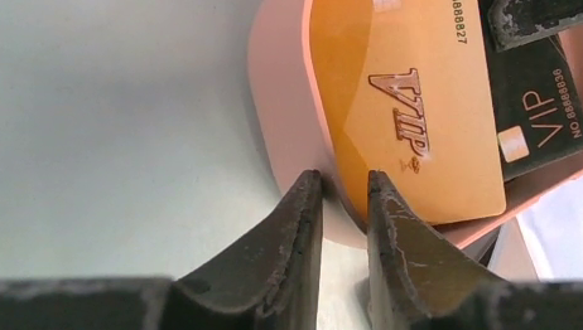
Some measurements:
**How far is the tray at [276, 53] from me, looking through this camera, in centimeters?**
15.0 centimetres, roughly.

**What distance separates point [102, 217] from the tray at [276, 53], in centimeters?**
The distance is about 6.5 centimetres.

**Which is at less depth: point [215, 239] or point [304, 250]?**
It's point [304, 250].

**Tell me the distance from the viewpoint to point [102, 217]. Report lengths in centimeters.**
Around 15.4 centimetres.

